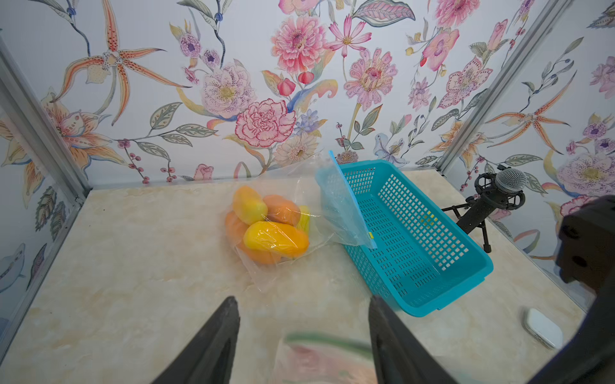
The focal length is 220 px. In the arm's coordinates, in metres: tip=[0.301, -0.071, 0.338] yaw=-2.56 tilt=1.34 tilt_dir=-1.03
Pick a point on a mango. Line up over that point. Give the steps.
Mango: at (248, 204)
Going straight down, the gripper lands: below the image
Gap right in the image ≈ -0.071 m
Gap up in the image ≈ 0.243 m
Image right, in the arm's axes = (cos(yaw), sin(yaw)) = (cos(-2.56), sin(-2.56)) = (-0.836, -0.549)
Image up, in the arm's axes = (-sin(yaw), cos(yaw)) = (0.549, -0.836)
Move = gap right × image right + gap up × image up = -0.071 × (-0.836, -0.549) + 0.243 × (0.549, -0.836) = (0.193, -0.164) m
Target = tip + move = (0.301, -0.071) + (0.193, -0.164) = (0.494, -0.235) m
Length of the move = √(0.193² + (-0.164)²) = 0.253 m
Lined up before moving (within 0.02 m)? 0.253 ≥ 0.02, so no
